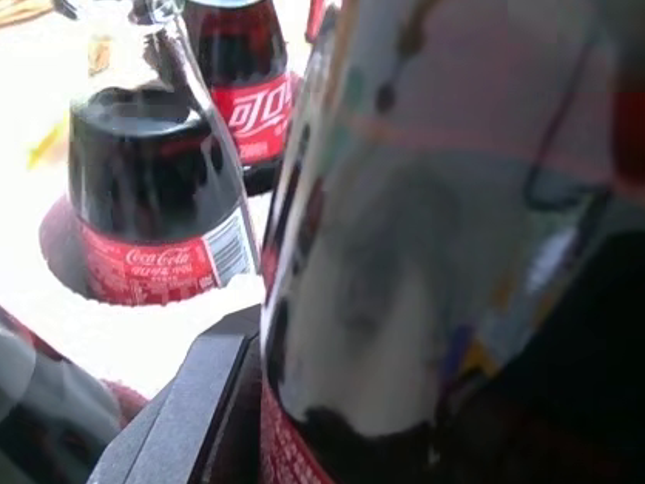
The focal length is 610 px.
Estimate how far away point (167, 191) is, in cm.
16.4
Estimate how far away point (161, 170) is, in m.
0.16
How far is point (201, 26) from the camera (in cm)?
21.1
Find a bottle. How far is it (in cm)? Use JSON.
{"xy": [156, 191], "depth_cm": 16.3}
